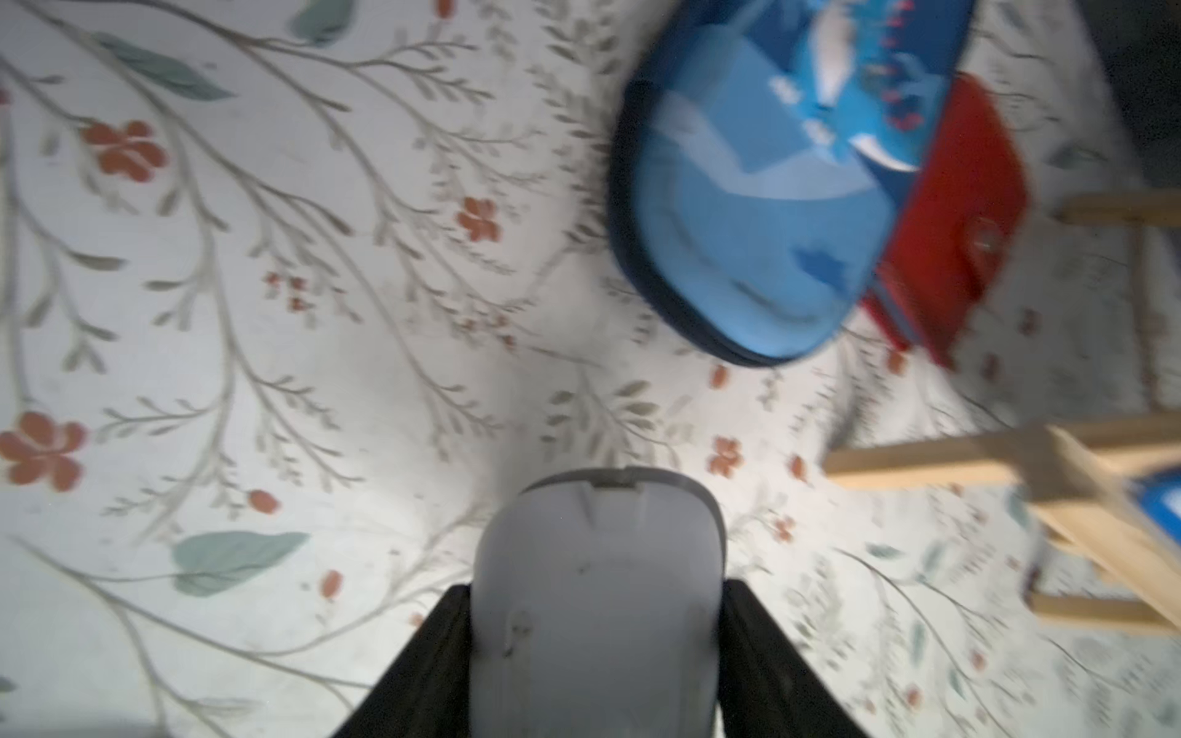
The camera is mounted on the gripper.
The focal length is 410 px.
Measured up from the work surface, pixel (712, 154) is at 1.3 in.
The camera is 5.7 in above the work surface.
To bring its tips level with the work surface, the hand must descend 2.2 in.
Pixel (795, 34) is 1.4 in above the work surface.
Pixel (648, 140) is 1.1 in above the work surface.
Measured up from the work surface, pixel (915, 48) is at 1.3 in.
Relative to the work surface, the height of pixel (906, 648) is 0.0 in.
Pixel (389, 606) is 0.0 in above the work surface.
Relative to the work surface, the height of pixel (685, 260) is 1.2 in.
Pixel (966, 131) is 0.7 in above the work surface.
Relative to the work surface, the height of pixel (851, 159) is 1.4 in.
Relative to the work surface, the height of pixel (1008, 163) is 0.7 in.
